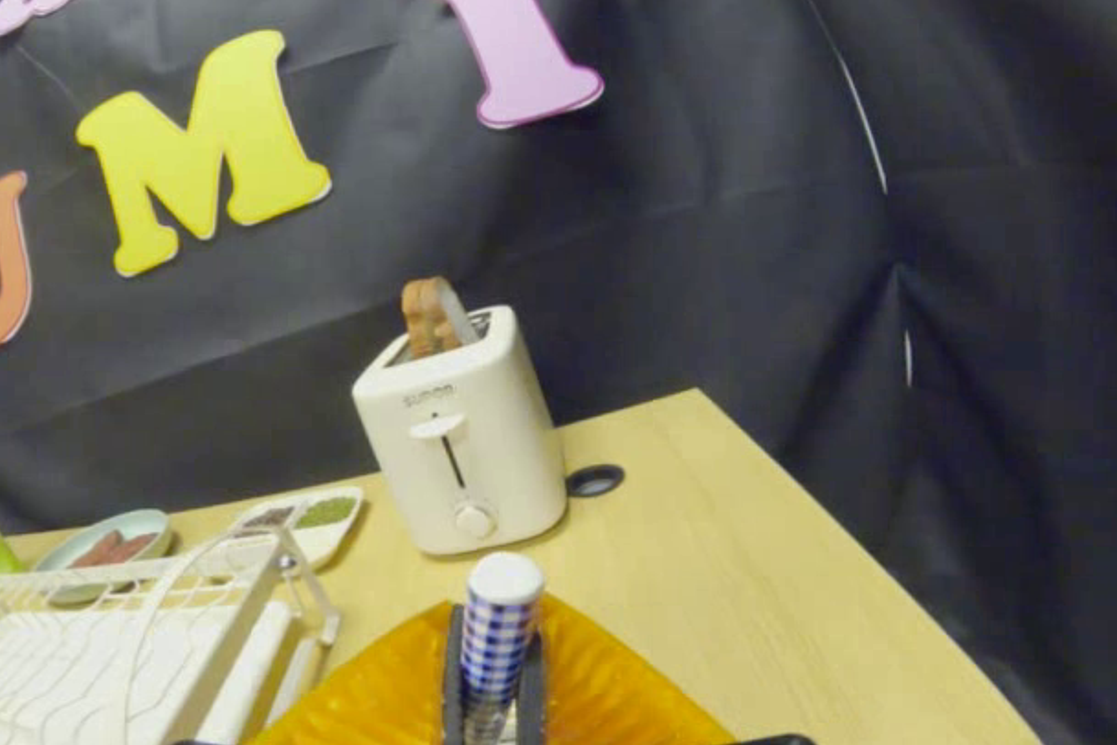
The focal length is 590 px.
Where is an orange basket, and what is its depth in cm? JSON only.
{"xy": [617, 694], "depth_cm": 9.4}
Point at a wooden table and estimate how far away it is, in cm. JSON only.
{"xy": [769, 613], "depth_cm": 26.7}
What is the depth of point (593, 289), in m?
0.730
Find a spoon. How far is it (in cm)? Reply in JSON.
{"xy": [499, 632], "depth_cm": 9.9}
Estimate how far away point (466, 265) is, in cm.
72.0
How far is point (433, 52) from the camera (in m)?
0.655
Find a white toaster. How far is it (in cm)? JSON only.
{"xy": [459, 432], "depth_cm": 39.6}
